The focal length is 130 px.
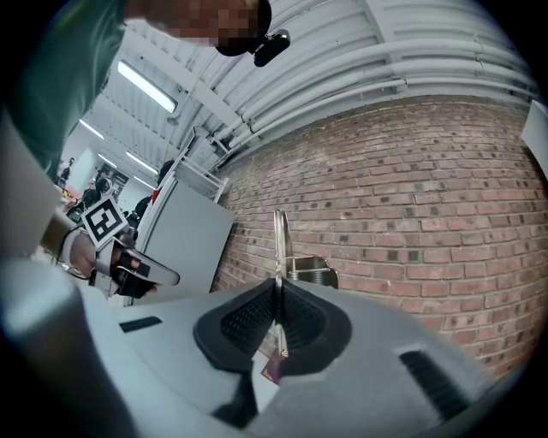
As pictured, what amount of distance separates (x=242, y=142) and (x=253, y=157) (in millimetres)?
252

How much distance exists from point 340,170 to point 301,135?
0.669 meters

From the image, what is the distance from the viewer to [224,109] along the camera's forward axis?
1387 millimetres

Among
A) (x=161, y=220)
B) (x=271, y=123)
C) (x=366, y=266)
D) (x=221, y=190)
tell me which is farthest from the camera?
(x=221, y=190)

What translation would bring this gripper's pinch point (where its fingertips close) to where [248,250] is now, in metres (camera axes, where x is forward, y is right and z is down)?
(0.743, -0.177, 0.176)

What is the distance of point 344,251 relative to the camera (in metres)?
0.497

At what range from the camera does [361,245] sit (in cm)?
46.2

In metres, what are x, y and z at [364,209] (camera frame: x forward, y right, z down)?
(0.513, 0.395, -0.033)

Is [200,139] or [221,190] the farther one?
[200,139]

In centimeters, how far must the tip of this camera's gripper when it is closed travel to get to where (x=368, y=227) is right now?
53.8

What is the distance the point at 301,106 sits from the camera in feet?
3.144

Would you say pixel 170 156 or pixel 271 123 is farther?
pixel 170 156

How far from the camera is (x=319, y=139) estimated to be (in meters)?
0.909

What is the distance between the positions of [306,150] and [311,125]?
1.335 feet

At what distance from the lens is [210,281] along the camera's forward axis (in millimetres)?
817

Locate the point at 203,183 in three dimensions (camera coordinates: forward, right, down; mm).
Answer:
(1463, -902, -411)

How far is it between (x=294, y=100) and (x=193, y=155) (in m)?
2.082

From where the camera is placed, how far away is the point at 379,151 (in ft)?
1.832

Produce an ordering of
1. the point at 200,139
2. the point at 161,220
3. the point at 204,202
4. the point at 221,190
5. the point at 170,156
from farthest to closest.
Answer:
the point at 170,156, the point at 200,139, the point at 221,190, the point at 204,202, the point at 161,220

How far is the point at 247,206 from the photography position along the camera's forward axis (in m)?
1.103

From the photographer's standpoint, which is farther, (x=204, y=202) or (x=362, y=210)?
(x=204, y=202)

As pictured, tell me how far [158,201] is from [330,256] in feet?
3.070

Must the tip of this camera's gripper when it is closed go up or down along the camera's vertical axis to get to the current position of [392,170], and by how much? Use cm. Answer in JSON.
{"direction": "up", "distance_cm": 27.6}

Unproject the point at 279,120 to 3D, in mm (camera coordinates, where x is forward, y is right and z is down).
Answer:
(1110, 36, -956)

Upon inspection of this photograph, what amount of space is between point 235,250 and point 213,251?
16.4 cm

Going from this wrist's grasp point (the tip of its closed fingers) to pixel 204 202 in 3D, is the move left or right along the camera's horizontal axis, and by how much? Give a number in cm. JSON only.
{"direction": "left", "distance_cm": 47.9}

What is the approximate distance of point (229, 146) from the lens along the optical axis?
1643 mm
